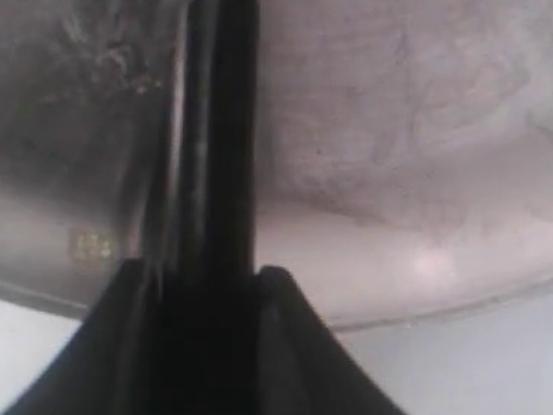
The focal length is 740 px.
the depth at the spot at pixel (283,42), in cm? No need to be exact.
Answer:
approximately 12 cm
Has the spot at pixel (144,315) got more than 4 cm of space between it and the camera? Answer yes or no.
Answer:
yes
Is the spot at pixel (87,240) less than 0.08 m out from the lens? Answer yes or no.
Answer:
no
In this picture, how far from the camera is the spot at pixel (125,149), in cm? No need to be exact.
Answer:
approximately 12 cm
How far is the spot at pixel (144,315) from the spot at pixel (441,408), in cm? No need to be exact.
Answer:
approximately 9 cm
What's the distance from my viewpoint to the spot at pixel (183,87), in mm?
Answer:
approximately 114 mm
